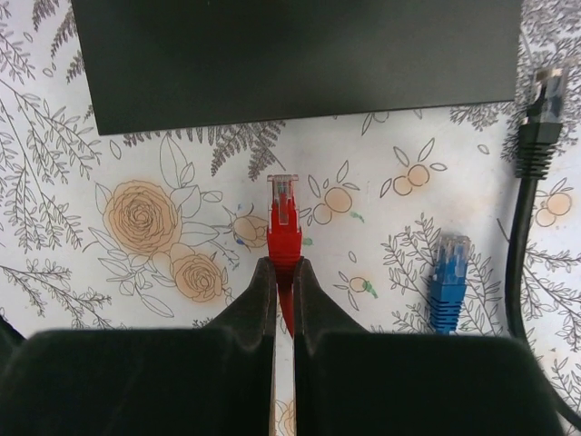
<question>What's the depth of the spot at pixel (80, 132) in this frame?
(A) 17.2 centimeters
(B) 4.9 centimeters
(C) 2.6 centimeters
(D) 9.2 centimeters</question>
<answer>A</answer>
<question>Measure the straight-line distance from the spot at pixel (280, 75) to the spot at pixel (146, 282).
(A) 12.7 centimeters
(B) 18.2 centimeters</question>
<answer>A</answer>
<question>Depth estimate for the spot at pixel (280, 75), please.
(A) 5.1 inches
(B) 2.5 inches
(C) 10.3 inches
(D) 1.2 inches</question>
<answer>A</answer>
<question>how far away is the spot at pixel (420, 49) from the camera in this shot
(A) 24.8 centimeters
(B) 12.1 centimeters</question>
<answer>B</answer>
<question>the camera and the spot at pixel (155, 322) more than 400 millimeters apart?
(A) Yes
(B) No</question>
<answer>B</answer>
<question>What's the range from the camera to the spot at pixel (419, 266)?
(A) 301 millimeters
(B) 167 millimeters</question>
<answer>B</answer>
